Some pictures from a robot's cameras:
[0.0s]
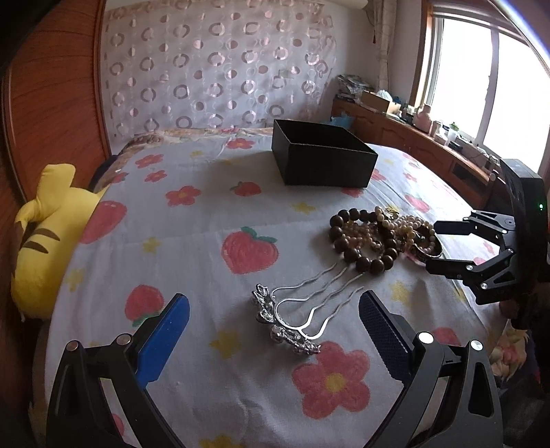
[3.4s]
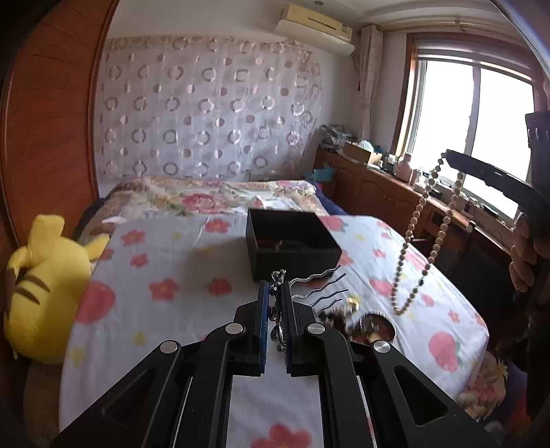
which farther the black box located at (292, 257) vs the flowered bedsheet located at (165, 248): the flowered bedsheet
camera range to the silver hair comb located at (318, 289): 30.4 cm
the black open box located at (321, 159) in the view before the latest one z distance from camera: 24.6 cm
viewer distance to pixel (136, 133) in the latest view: 152.3 cm
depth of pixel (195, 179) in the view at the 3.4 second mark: 201.4 cm
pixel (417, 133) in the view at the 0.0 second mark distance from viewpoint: 116.0 cm
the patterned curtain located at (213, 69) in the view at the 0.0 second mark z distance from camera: 143.9 cm
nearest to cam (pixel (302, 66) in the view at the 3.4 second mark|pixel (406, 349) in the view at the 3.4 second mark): pixel (406, 349) in the view at the 3.4 second mark
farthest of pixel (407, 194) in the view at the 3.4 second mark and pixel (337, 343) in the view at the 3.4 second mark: pixel (407, 194) in the view at the 3.4 second mark
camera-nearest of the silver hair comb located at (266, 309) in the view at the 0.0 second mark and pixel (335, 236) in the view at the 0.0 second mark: the silver hair comb located at (266, 309) in the view at the 0.0 second mark
